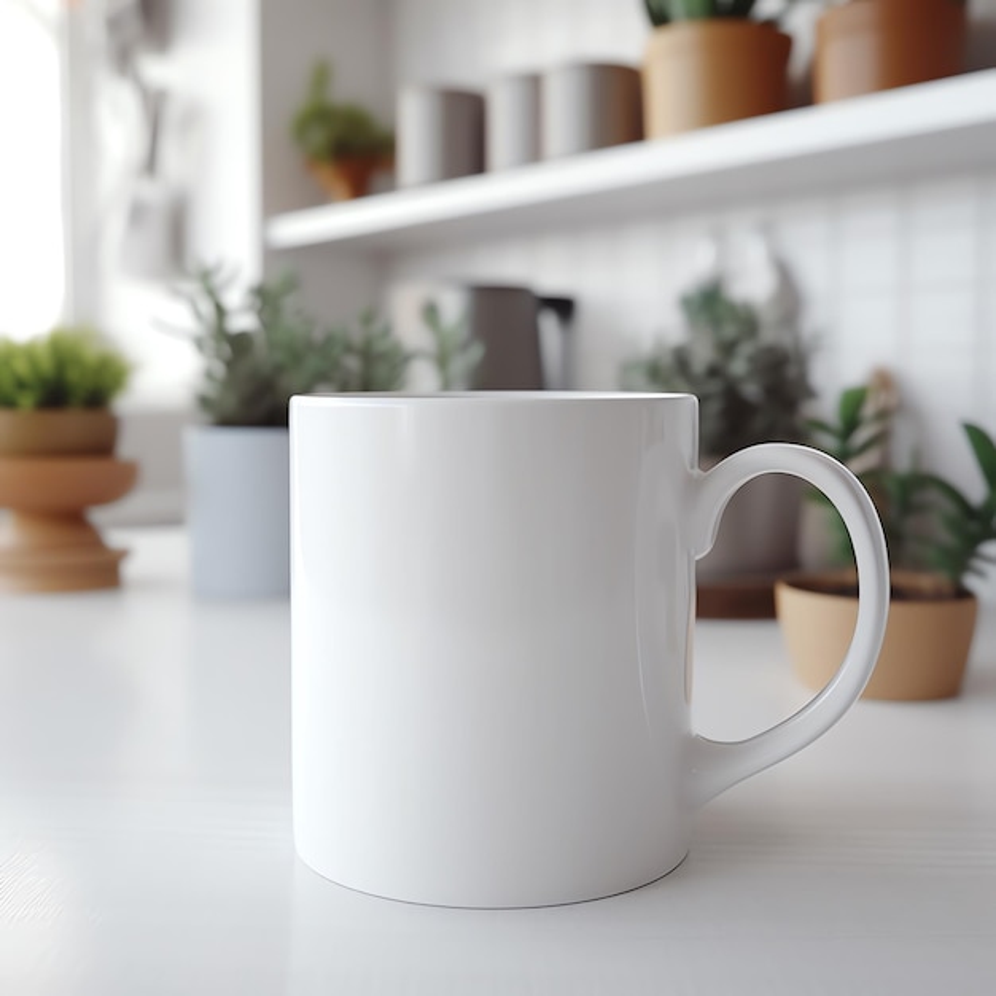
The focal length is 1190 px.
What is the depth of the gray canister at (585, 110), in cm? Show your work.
Edge pixels: (541, 110), (641, 110)
True size ≈ 9.5 cm
Size in pixels = 641 - 541 = 100 px
Depth = focal length × true size / size in pixels = 1190 × 9.5 / 100 = 113.0 cm
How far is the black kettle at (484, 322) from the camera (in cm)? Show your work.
Edge pixels: (389, 316), (576, 316)
True size ≈ 18.4 cm
Size in pixels = 576 - 389 = 187 px
Depth = focal length × true size / size in pixels = 1190 × 18.4 / 187 = 117.1 cm
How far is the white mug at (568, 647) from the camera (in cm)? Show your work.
Edge pixels: (290, 640), (883, 640)
True size ≈ 16.3 cm
Size in pixels = 883 - 290 = 593 px
Depth = focal length × true size / size in pixels = 1190 × 16.3 / 593 = 32.7 cm
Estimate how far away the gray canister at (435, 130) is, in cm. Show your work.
Edge pixels: (434, 85), (434, 182)
True size ≈ 10.6 cm
Size in pixels = 182 - 85 = 97 px
Depth = focal length × true size / size in pixels = 1190 × 10.6 / 97 = 130.0 cm
